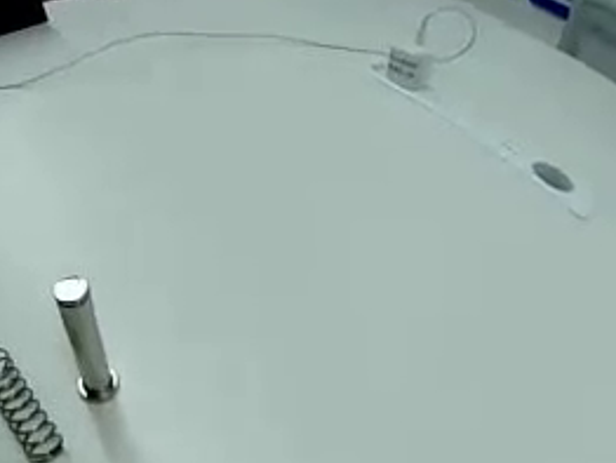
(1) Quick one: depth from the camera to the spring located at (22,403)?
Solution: I'd estimate 15.4 centimeters.
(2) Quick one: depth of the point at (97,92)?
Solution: I'd estimate 38.0 centimeters.
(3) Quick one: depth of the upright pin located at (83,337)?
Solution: I'd estimate 14.9 centimeters.
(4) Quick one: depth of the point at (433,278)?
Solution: I'd estimate 26.0 centimeters.
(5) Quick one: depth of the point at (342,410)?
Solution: I'd estimate 18.9 centimeters.
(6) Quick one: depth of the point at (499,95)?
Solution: I'd estimate 52.0 centimeters.
